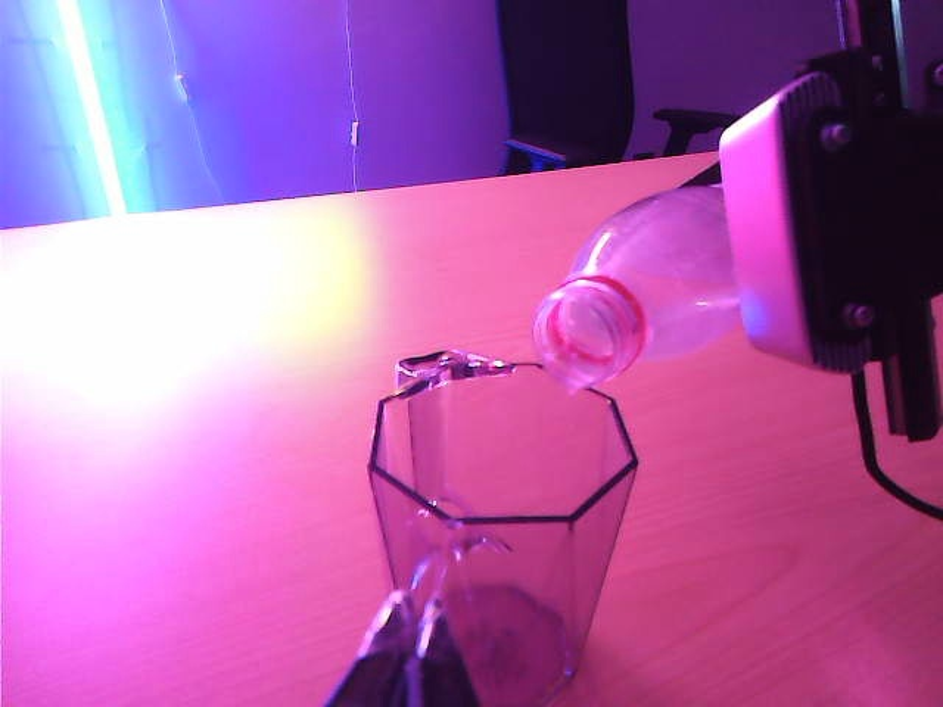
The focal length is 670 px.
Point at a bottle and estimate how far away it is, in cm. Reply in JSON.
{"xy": [650, 286], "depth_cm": 21.2}
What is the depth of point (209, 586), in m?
0.28
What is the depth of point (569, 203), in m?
0.71
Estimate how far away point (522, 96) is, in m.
1.57
